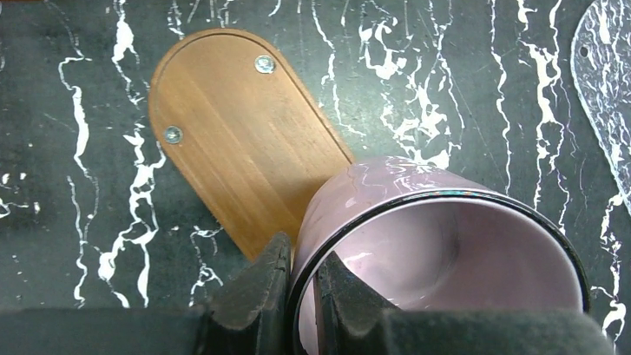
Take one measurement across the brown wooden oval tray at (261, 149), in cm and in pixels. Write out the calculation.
Physical size ≈ 9.9 cm
Opposite edges: (186, 179), (306, 88)
Size in pixels = √((306 - 186)² + (179 - 88)²) = 151 px
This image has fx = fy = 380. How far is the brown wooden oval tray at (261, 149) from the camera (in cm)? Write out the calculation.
Depth = focal length × physical size / size in pixels = 380 × 9.9 / 151 = 24.9 cm
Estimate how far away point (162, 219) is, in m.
0.275
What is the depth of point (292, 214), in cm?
25.8
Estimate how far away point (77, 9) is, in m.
0.257
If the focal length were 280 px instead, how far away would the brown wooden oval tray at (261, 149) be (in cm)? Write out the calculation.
Depth = focal length × physical size / size in pixels = 280 × 9.9 / 151 = 18.4 cm
